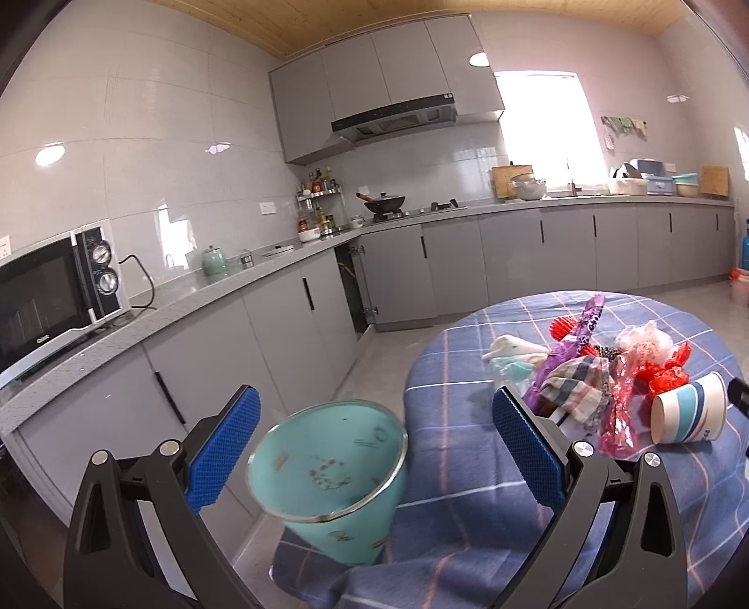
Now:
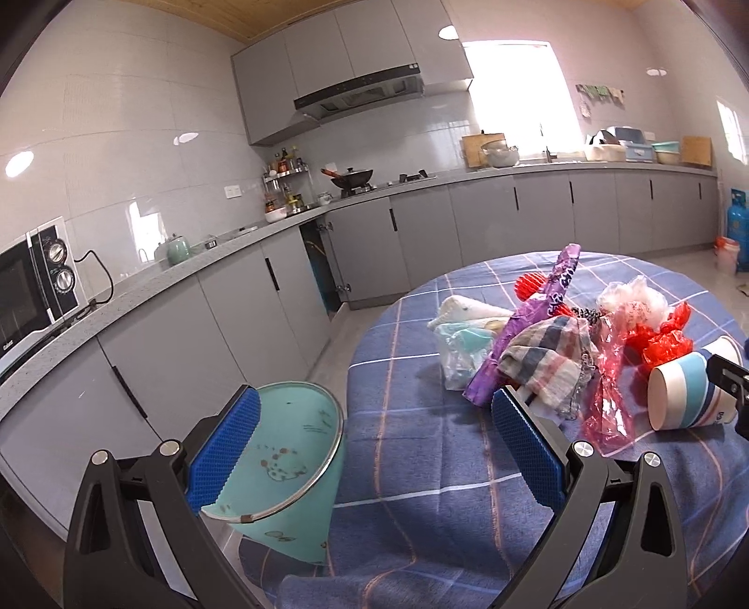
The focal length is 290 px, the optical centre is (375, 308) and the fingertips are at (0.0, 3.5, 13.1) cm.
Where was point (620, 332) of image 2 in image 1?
[632, 367]
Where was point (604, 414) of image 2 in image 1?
[616, 431]
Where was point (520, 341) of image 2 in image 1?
[557, 373]
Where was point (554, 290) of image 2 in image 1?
[583, 333]
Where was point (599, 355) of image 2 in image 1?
[615, 386]
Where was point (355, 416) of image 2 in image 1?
[419, 431]
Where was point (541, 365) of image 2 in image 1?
[573, 392]
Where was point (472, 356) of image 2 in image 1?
[517, 384]
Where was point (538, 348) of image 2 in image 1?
[572, 379]
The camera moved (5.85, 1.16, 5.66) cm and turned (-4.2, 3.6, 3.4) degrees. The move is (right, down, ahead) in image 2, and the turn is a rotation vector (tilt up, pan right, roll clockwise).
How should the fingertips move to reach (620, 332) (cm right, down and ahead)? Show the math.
Match in image 1: (632, 367)
Lens distortion: too large to triangulate
Depth by eye ≈ 19.9 cm
Right of the camera ≈ 23.1 cm
Down from the camera ≈ 2.3 cm
Offset = (right, down, depth) - fingertips = (23.1, 2.3, 19.9) - (0.0, 3.5, 13.1) = (23.1, -1.2, 6.8) cm
Is that point where the fingertips would close? no
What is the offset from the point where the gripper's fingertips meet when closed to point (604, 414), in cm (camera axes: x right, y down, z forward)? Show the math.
Match in image 1: (616, 431)
Lens distortion: too large to triangulate
Depth by eye ≈ 16.3 cm
Right of the camera ≈ 18.0 cm
Down from the camera ≈ 8.4 cm
Offset = (right, down, depth) - fingertips = (18.0, 8.4, 16.3) - (0.0, 3.5, 13.1) = (18.0, 4.9, 3.2) cm
Is that point where the fingertips would close? no
